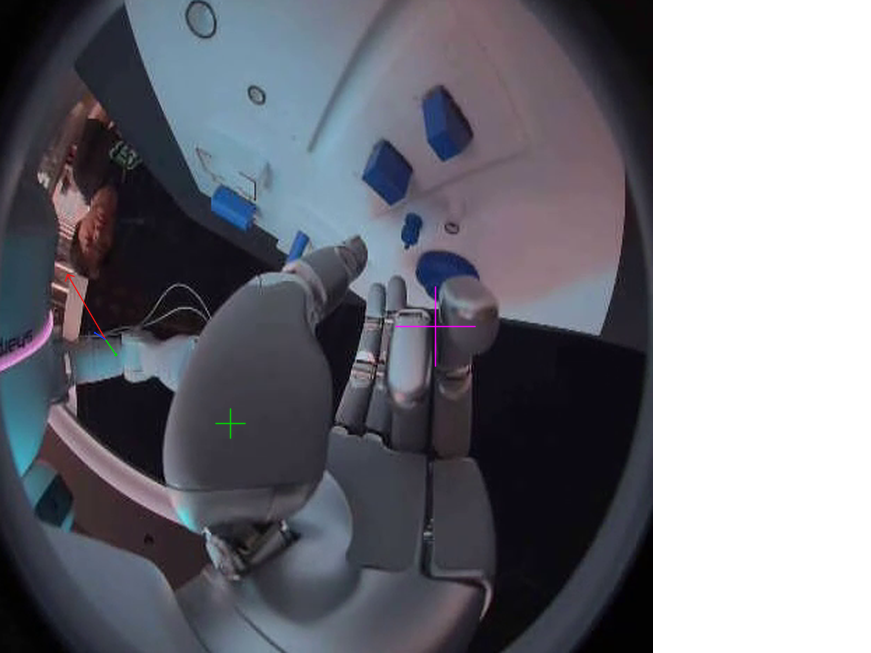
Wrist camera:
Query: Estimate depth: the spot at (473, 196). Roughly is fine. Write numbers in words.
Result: three inches
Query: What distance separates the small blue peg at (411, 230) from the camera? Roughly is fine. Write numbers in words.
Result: five inches
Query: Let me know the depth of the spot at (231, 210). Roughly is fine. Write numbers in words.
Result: eight inches
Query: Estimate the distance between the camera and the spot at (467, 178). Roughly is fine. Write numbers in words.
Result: three inches
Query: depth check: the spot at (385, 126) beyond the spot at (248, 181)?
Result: no
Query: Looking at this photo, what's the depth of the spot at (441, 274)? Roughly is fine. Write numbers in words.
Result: six inches
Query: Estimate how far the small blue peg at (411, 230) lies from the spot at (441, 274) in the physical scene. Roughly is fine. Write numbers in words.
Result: two inches
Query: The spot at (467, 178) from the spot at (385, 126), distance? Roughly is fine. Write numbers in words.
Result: two inches
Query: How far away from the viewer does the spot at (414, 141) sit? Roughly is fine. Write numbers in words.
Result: three inches
